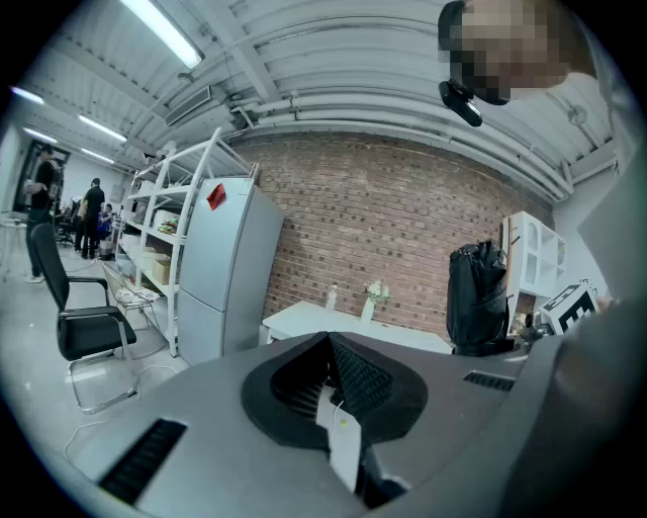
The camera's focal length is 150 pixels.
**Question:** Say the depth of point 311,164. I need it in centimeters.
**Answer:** Approximately 141.4 centimeters.

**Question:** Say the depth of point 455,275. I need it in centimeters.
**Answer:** Approximately 16.3 centimeters.

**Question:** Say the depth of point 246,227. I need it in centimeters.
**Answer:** Approximately 89.4 centimeters.

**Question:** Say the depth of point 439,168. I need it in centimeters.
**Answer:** Approximately 117.5 centimeters.

